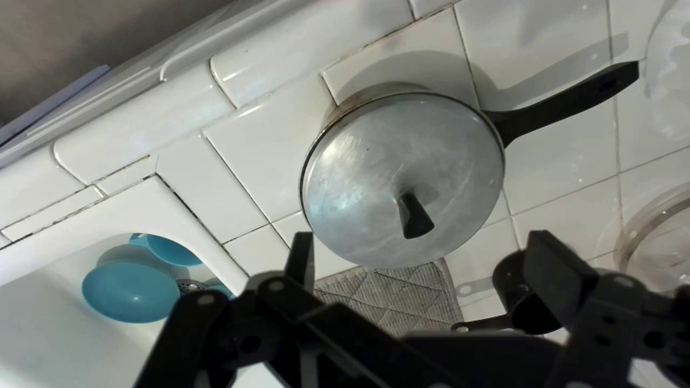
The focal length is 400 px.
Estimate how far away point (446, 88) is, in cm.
32.8
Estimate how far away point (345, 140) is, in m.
0.271
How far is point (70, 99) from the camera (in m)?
0.883
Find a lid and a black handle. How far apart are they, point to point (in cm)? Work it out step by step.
Lid: at (401, 181), depth: about 28.9 cm
Black handle: at (418, 224), depth: about 26.9 cm
Gap in the image plane: about 3.1 cm
Depth gap = 28.9 - 26.9 = 2.0 cm
Total distance = sqrt(gap in the image plane^2 + depth gap^2) = sqrt(3.1^2 + 2.0^2) = 3.7 cm
